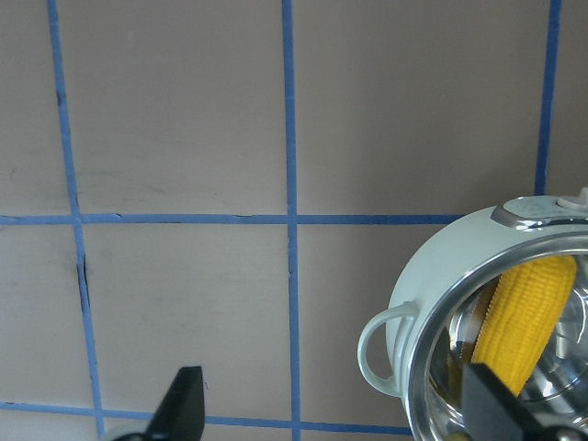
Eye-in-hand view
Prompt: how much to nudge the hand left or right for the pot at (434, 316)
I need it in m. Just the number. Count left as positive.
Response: -0.086

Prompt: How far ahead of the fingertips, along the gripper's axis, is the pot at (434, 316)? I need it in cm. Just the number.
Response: 14.0

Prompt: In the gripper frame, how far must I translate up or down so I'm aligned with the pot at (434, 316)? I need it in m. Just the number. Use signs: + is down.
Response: 0.025

